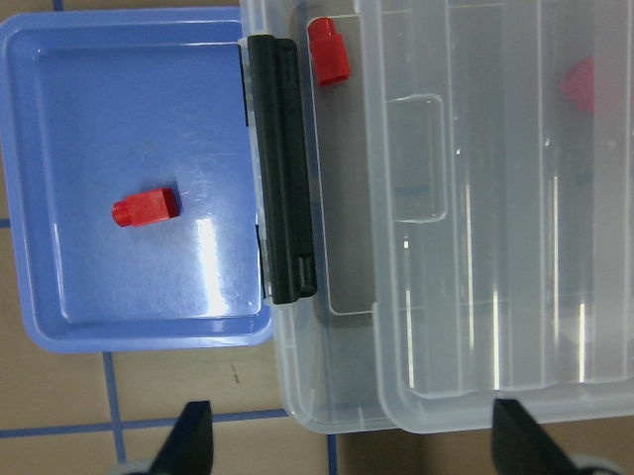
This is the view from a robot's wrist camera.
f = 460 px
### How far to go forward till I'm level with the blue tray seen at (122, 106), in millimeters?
About 319 millimeters, forward only.

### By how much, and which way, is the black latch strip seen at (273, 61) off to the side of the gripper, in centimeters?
4.2 centimeters left to line up with the black latch strip seen at (273, 61).

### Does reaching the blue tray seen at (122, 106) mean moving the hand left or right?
Left.

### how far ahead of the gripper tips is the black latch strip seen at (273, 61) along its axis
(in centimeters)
Looks like 15.2 centimeters.

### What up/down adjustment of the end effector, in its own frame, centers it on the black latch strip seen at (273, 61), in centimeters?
The TCP, moving up or down in the gripper's frame to center on the black latch strip seen at (273, 61), needs to go 15.7 centimeters up.

